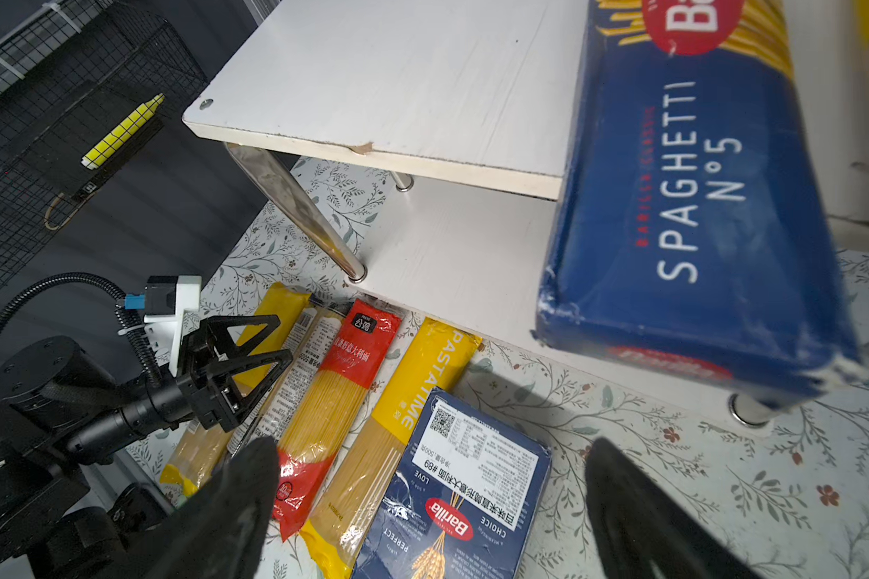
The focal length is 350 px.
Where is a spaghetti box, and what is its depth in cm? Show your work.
Location: (451, 525)
Edges: (391, 481), (525, 541)
Span in the image = sqrt((525 - 391)^2 + (541 - 481)^2) = 147 px
Actual span ≈ 13.9 cm
Depth = focal length * actual span / span in the image = 350 * 13.9 / 147 = 33.1 cm
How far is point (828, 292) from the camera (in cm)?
8.2
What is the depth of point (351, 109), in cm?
22.9
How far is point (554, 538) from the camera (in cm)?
37.1
